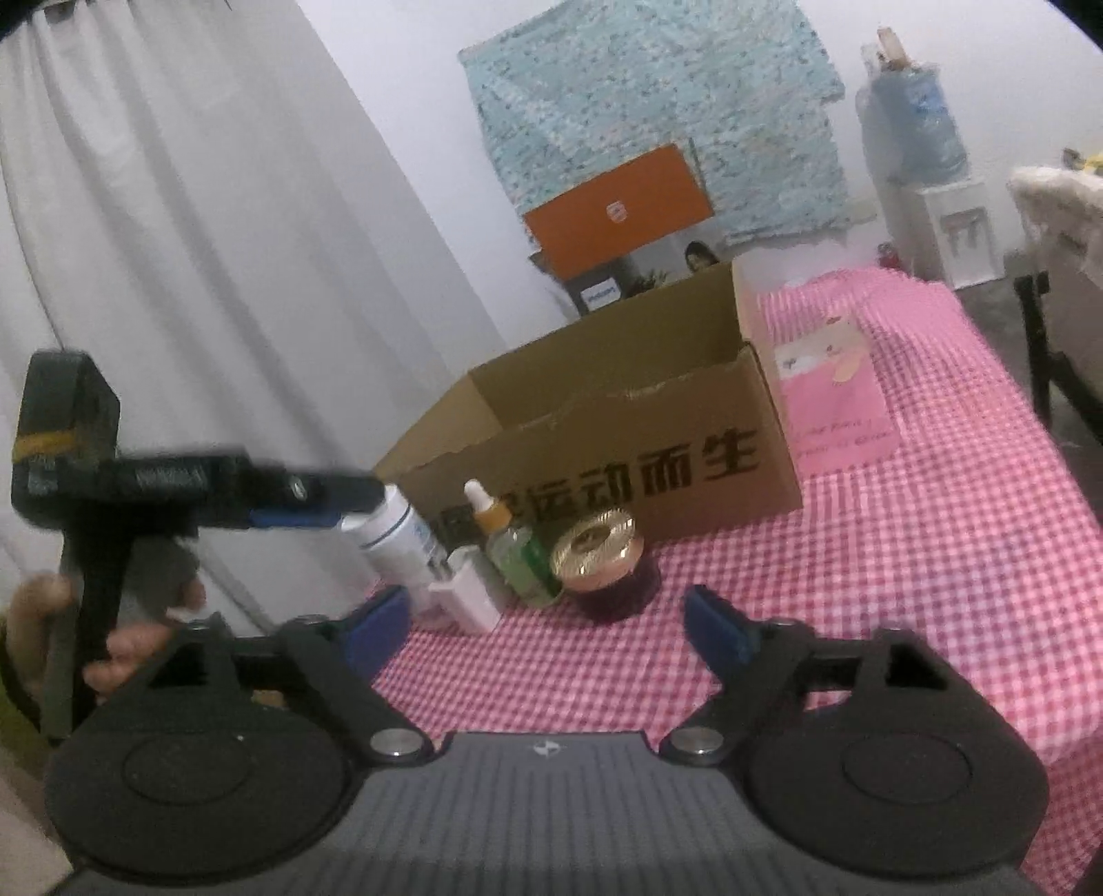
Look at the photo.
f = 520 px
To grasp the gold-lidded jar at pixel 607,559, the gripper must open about 5.2 centimeters.
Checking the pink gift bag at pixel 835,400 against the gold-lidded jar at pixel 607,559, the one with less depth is the gold-lidded jar.
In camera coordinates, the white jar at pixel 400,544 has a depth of 35.0 centimeters.
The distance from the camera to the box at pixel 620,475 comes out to 31.2 centimeters.
